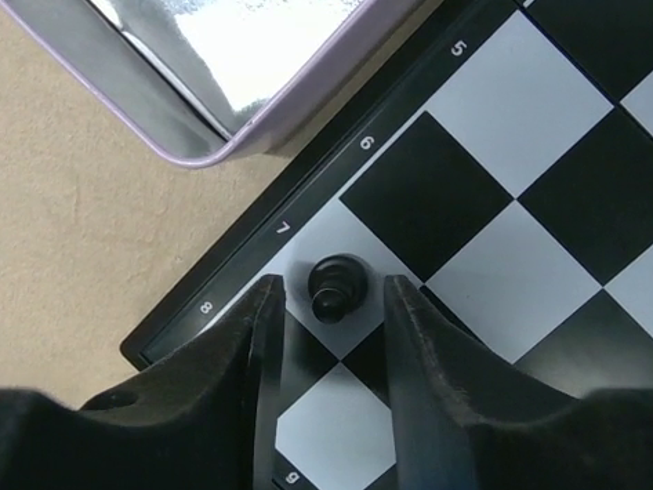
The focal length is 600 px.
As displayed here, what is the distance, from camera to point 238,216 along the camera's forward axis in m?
0.18

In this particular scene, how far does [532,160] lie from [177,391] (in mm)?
104

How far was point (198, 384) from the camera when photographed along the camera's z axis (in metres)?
0.08

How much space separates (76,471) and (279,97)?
8.8cm

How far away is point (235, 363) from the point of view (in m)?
0.09

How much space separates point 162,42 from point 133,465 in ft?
0.46

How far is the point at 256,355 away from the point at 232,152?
4.6cm

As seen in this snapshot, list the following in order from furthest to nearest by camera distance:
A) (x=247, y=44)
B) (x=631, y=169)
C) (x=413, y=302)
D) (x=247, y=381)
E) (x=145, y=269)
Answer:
(x=145, y=269) → (x=247, y=44) → (x=631, y=169) → (x=413, y=302) → (x=247, y=381)

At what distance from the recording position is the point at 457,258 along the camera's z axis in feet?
0.50

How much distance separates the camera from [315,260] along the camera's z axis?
6.24 inches

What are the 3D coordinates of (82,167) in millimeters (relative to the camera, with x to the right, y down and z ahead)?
(-73, -23, 180)

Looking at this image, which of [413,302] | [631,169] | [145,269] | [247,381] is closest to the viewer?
[247,381]

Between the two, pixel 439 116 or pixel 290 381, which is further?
pixel 290 381

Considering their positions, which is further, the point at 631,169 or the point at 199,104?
the point at 199,104

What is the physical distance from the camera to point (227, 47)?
0.16m

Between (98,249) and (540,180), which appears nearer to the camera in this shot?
(540,180)

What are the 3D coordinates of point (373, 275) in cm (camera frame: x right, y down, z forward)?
(1.2, 0.8, 15.7)

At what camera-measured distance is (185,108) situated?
16.5cm

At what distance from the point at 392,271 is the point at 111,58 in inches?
3.45

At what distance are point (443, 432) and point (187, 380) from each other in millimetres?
35

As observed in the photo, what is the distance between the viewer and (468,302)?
15.5cm

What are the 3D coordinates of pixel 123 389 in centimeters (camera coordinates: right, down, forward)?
(-2.6, 1.9, 7.9)

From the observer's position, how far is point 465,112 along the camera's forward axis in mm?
145
